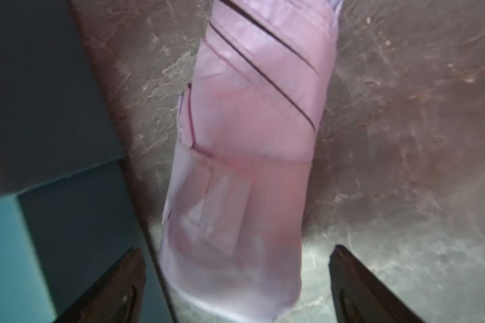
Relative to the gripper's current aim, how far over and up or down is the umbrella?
0.6 centimeters right and 4.7 centimeters up in the gripper's own frame.
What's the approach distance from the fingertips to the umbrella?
Around 2.1 centimeters forward.
